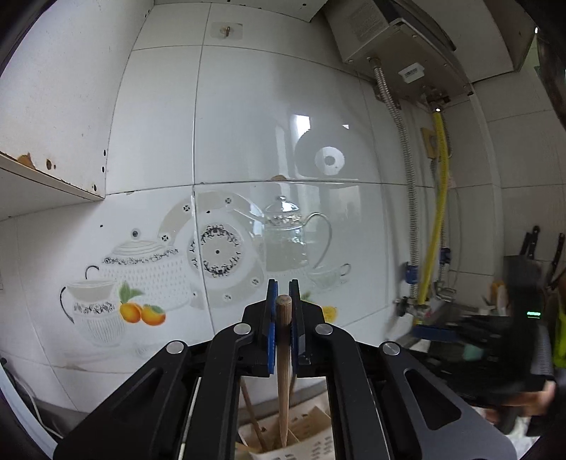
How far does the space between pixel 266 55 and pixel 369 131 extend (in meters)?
0.25

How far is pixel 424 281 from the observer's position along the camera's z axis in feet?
1.41

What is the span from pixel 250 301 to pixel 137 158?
0.24 meters

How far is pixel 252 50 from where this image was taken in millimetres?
280

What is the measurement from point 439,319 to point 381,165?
0.47 m

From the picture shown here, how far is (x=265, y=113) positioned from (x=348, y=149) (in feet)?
0.51

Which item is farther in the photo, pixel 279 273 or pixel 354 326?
pixel 354 326

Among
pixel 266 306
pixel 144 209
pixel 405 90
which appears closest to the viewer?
pixel 266 306

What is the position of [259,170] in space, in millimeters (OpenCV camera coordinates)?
(-34, -80, 288)

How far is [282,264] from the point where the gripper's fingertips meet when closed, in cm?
17.2

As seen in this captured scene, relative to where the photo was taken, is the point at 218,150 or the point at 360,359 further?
the point at 218,150

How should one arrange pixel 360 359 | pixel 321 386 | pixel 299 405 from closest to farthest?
1. pixel 360 359
2. pixel 299 405
3. pixel 321 386

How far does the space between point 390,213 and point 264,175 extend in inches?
10.32

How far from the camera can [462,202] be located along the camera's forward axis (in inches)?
18.52

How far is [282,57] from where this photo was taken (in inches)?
11.91

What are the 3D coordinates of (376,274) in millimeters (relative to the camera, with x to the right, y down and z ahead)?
(171, 85, 379)

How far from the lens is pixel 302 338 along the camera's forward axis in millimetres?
75

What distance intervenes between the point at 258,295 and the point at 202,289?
7.7 cm

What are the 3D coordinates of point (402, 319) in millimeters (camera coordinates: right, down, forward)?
(273, 211, 424)

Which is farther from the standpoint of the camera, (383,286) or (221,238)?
(383,286)

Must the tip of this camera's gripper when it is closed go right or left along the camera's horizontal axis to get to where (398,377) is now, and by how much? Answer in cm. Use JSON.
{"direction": "right", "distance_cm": 3.5}

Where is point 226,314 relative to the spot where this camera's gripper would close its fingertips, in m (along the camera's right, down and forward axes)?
(-0.078, 0.078, 0.137)

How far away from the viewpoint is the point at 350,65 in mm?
321

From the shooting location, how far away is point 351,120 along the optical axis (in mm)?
360

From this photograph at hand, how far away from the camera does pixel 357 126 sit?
366mm

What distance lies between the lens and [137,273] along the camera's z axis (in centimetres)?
22.1

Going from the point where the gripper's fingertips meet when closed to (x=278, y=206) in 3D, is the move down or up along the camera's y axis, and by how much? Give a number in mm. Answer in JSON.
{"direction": "up", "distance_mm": 66}
